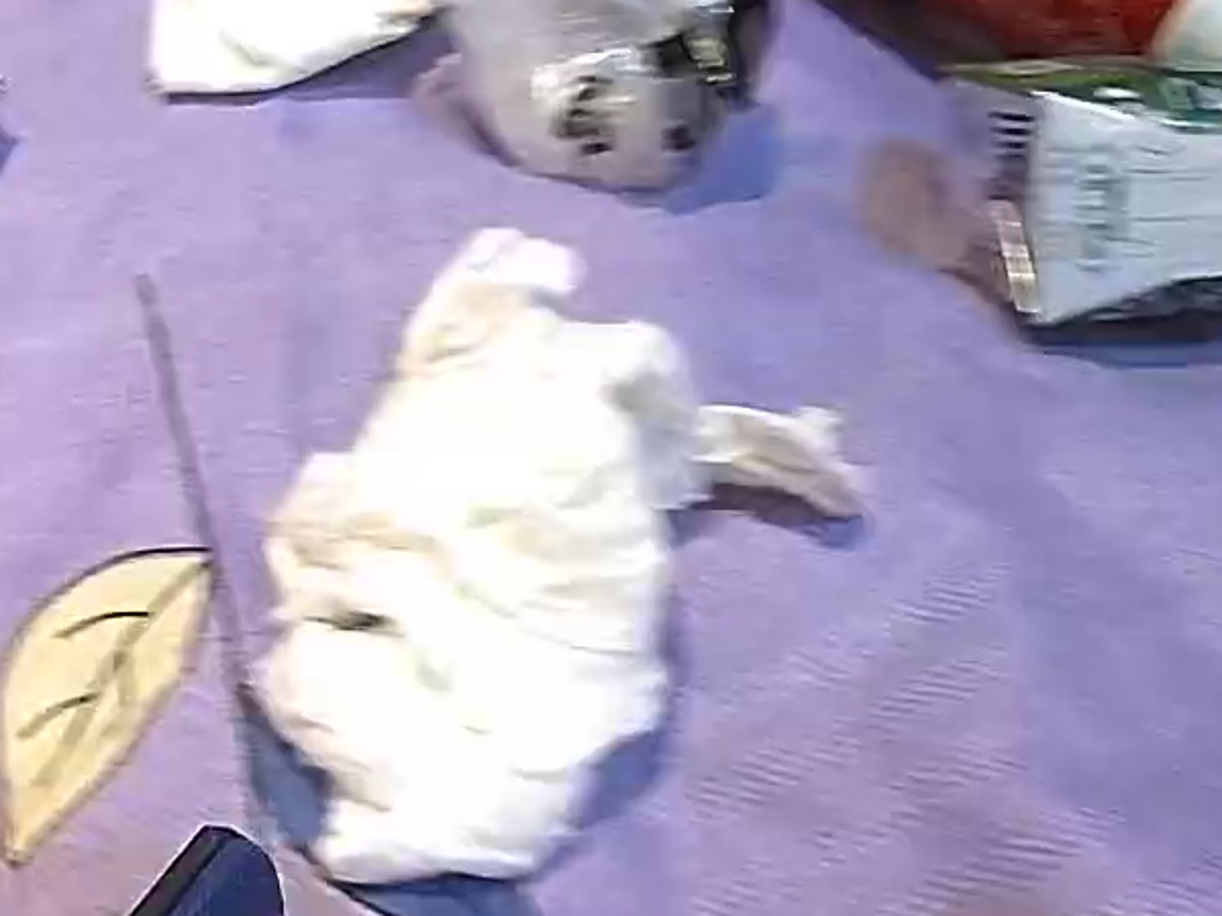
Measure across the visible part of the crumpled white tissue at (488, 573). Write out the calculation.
Actual size ≈ 7.3 cm
Edges: (316, 773), (680, 354)
Size in pixels = √((680 - 316)² + (773 - 354)²) = 555 px
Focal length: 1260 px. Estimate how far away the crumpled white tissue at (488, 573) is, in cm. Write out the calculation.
Distance from the camera = focal length × actual size / size in pixels = 1260 × 7.3 / 555 = 16.6 cm
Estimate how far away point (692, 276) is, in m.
0.23
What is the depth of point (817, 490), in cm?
18.7
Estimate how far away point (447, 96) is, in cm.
24.8
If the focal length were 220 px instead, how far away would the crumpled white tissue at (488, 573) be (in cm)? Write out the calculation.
Distance from the camera = focal length × actual size / size in pixels = 220 × 7.3 / 555 = 2.9 cm
